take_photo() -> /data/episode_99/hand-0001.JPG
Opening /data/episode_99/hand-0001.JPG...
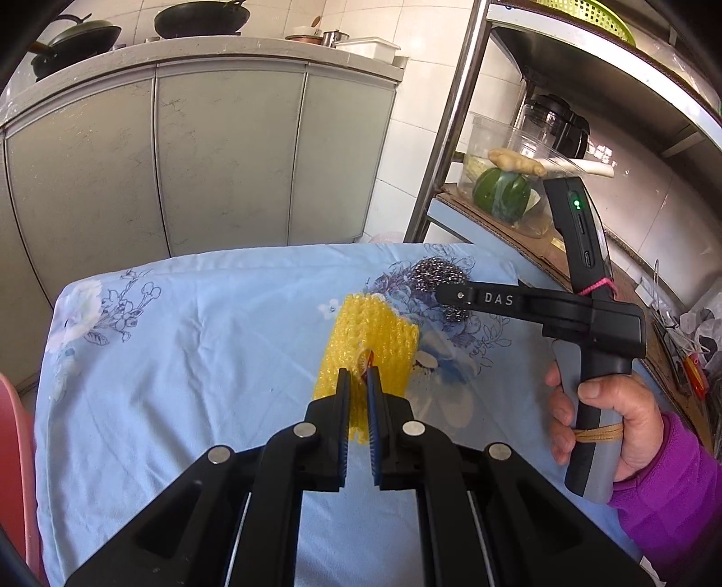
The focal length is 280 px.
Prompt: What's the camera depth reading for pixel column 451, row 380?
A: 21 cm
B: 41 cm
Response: A

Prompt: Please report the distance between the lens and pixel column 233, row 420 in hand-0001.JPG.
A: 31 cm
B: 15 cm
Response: B

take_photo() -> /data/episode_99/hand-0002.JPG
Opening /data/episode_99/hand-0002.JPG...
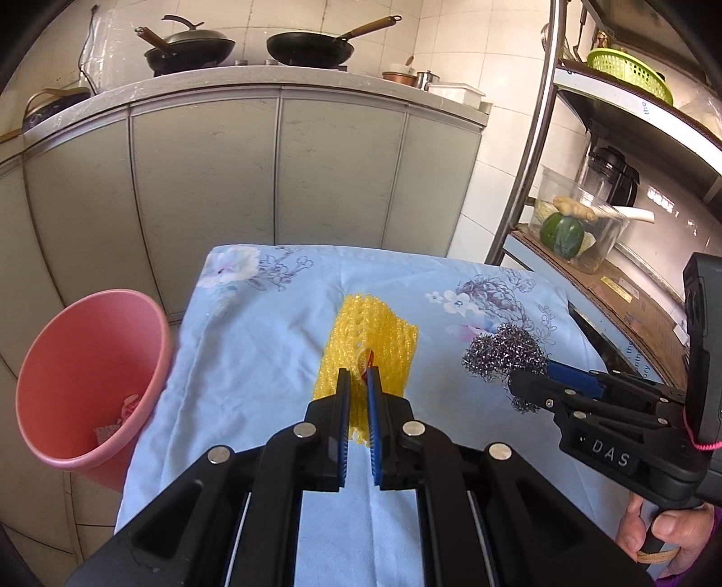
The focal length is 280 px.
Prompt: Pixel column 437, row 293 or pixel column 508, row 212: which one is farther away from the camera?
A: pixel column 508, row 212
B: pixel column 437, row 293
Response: A

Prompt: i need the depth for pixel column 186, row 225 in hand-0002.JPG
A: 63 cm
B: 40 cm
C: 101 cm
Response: A

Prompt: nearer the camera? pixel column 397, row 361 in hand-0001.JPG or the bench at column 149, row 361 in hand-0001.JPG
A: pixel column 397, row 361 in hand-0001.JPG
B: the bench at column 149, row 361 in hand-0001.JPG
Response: A

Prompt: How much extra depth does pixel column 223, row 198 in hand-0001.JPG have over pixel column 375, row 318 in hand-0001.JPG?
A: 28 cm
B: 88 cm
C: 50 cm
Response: C

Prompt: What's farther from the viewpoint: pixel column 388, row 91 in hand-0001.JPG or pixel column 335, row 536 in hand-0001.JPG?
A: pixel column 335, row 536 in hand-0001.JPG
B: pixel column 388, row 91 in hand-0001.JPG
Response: B

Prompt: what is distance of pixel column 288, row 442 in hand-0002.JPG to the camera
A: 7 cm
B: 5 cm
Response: A

